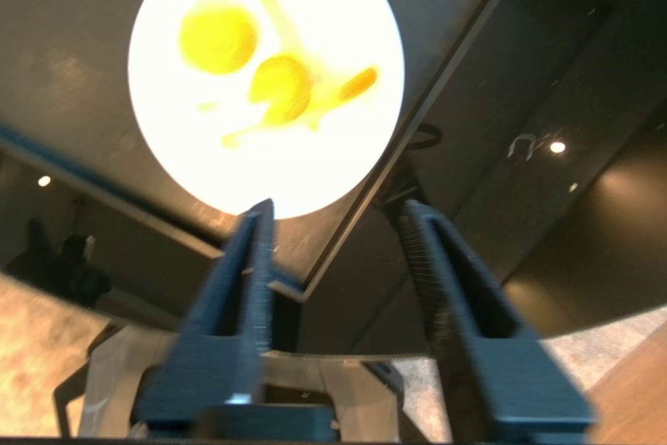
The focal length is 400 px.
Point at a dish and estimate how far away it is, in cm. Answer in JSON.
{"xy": [265, 163], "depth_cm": 21.8}
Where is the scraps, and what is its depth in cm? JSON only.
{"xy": [277, 81], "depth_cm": 20.8}
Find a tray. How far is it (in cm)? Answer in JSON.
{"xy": [32, 81], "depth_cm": 23.1}
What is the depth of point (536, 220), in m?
0.237
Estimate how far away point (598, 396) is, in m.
0.823
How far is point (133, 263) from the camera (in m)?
0.276
